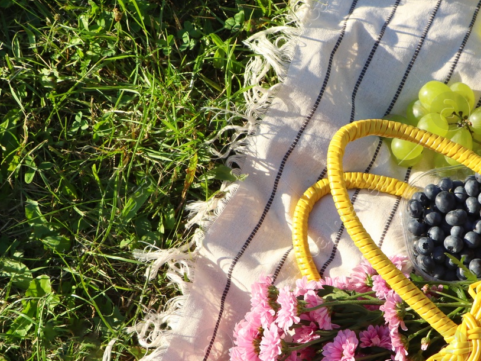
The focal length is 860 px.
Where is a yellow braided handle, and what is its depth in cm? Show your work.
Position in the image: (360, 231)
Edge pixels: (372, 121), (455, 332)
Size in pixels = √((455 − 372)² + (332 − 121)²) = 227 px
Real size ≈ 11.6 cm
Distance = focal length × real size / size in pixels = 860 × 11.6 / 227 = 43.9 cm
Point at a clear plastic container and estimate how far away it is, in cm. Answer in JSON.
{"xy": [461, 176], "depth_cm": 52.0}
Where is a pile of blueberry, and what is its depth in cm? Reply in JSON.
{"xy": [470, 221], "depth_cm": 48.4}
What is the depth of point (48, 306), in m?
0.569
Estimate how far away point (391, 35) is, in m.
0.566
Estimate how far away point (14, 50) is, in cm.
59.4
